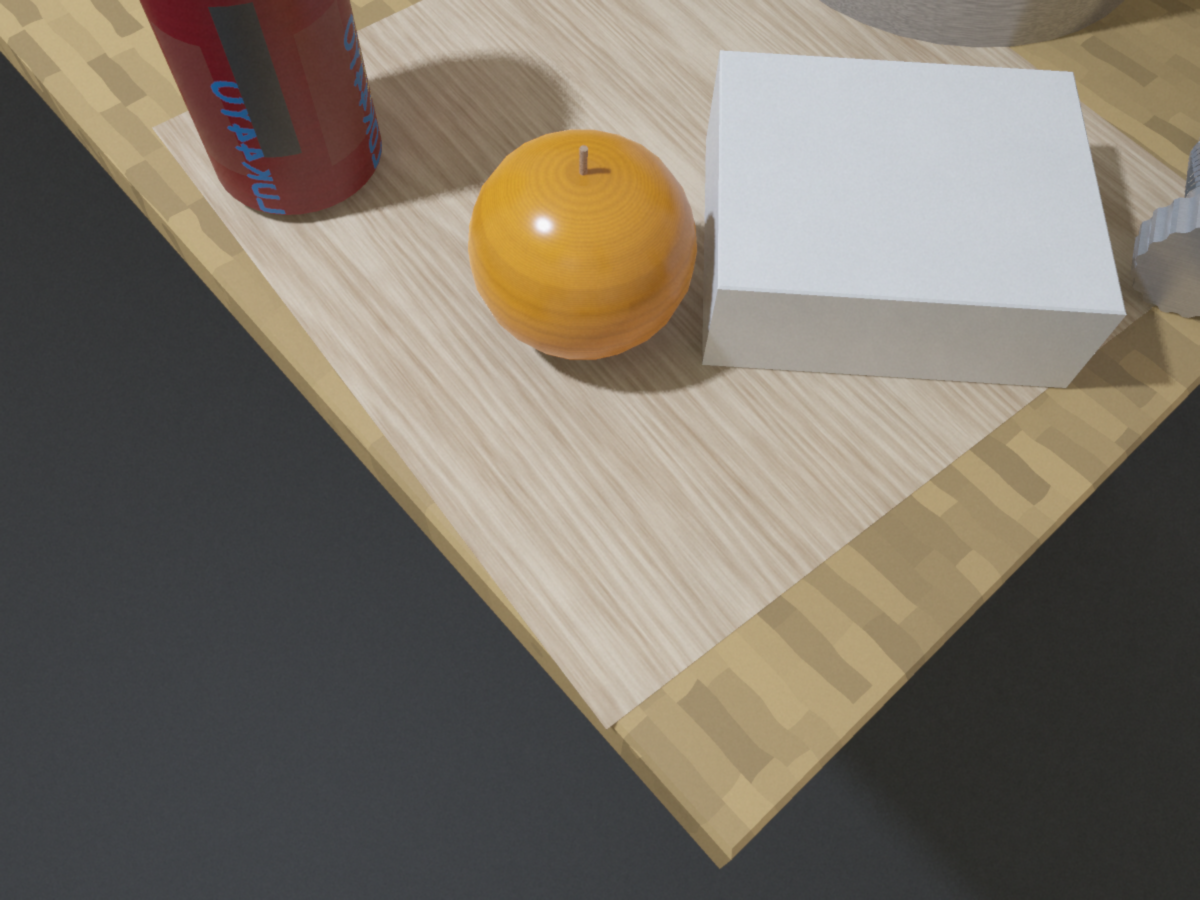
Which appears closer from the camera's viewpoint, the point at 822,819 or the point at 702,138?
the point at 702,138

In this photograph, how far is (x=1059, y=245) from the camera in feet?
1.110

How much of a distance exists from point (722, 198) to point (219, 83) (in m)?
0.170

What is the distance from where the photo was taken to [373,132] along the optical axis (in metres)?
0.390

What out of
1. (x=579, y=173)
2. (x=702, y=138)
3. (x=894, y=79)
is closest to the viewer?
(x=579, y=173)

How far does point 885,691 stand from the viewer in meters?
0.315

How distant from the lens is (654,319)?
33.3cm

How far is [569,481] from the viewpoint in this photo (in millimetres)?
346

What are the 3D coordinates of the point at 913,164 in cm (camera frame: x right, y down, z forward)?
(10.9, -9.9, 35.4)

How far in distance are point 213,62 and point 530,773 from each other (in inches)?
29.54

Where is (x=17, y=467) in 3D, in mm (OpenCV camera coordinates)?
(-616, 19, 1075)

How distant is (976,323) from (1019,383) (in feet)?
0.145

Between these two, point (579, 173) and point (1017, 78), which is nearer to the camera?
point (579, 173)

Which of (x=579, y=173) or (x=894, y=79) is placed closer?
(x=579, y=173)

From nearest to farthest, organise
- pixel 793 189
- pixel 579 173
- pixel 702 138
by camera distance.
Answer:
pixel 579 173
pixel 793 189
pixel 702 138

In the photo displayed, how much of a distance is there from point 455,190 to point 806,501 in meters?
0.186

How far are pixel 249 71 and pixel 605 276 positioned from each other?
0.442 ft

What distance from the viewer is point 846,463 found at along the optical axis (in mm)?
351

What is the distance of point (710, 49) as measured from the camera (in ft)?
1.460

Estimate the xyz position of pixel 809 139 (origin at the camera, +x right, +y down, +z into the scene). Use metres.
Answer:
(0.074, -0.109, 0.358)

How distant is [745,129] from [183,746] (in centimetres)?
83.0

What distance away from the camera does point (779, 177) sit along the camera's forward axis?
34.9 centimetres

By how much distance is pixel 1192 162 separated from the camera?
389mm
